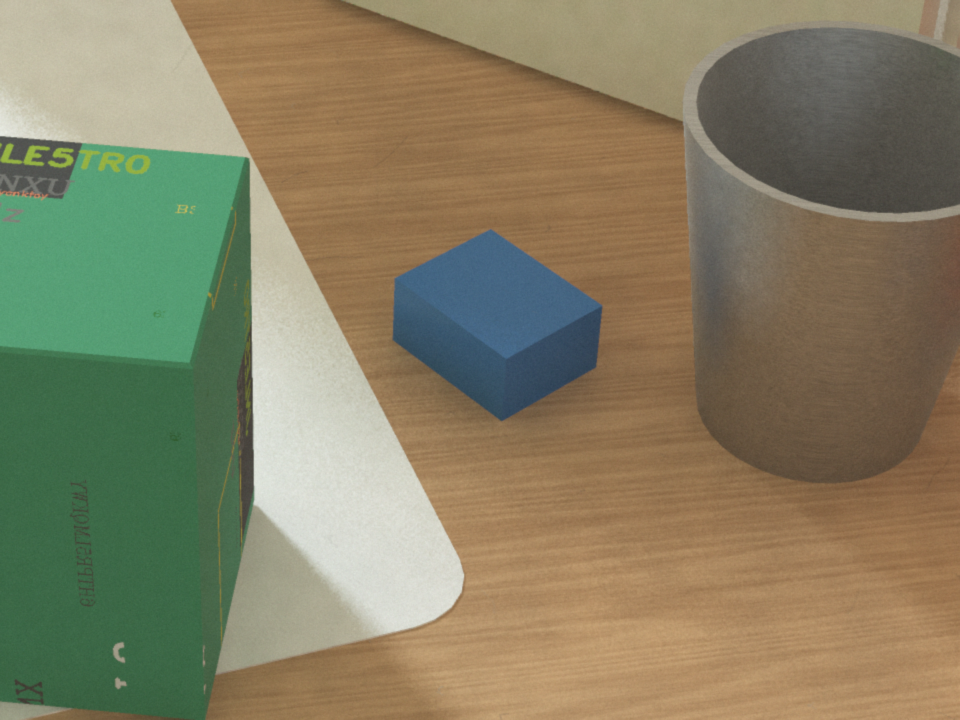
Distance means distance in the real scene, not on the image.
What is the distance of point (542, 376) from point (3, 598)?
15.5cm

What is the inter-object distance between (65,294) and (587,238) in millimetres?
214

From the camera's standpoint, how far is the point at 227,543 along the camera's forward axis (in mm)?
519

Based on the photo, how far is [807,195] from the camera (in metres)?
0.594

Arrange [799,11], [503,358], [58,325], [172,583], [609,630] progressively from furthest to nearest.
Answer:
[799,11], [503,358], [609,630], [172,583], [58,325]

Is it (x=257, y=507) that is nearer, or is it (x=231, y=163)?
(x=231, y=163)

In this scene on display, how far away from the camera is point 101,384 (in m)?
0.451

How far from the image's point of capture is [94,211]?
48.2 centimetres

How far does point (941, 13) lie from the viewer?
64.1 centimetres

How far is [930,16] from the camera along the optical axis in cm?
63.5

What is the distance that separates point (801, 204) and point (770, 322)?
37mm

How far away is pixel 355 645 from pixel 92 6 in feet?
0.881

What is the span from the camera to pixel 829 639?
536 millimetres

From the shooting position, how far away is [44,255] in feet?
1.542

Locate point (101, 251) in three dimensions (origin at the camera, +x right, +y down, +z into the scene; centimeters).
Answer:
(-7.3, -2.1, 47.2)

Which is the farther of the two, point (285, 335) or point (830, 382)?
point (285, 335)

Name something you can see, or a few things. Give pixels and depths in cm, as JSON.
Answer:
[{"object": "block", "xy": [496, 323], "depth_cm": 58.5}]

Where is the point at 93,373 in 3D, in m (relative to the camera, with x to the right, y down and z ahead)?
(-0.071, 0.002, 0.450)
